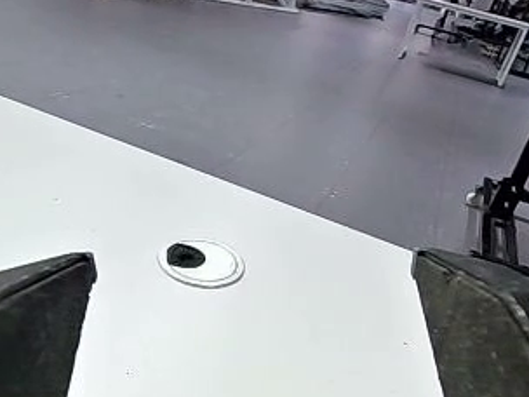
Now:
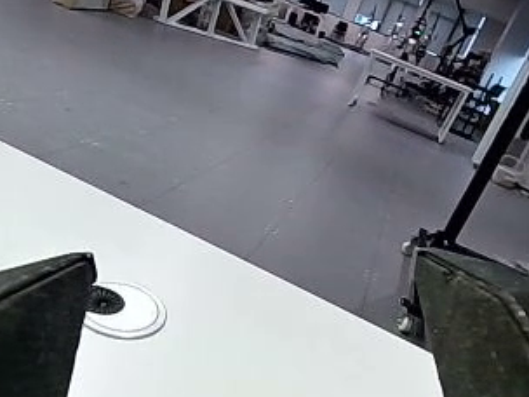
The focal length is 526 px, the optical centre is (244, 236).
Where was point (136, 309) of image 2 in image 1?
[216, 261]
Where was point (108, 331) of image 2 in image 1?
[191, 281]
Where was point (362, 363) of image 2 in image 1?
hidden
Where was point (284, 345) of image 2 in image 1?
[358, 286]
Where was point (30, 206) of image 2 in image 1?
[108, 179]
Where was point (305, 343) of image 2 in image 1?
[378, 283]
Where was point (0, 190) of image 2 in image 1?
[81, 168]
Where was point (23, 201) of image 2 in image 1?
[101, 175]
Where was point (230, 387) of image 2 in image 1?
[311, 324]
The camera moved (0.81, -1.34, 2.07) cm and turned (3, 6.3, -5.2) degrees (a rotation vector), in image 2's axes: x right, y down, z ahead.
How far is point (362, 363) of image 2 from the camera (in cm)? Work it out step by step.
Match in image 1: hidden, so can't triangulate
Depth ≈ 36.8 cm
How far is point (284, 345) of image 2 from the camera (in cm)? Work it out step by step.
Match in image 1: (358, 286)
Lens distortion: small
With the camera's turn undone = (358, 286) rotated by (-3, -6.3, 5.2) degrees = (293, 320)
Parallax in y = 320 − 345 = -25 px
Pixels from centre = 320 − 236 = 84 px
Depth = (focal length × move down − pixels from centre × move ahead) / parallax = (526 × (-1.34) − 84 × 2.07) / (-25) = (-704.84 − 173.88) / (-25) = -878.72 / (-25) = 35.1 cm
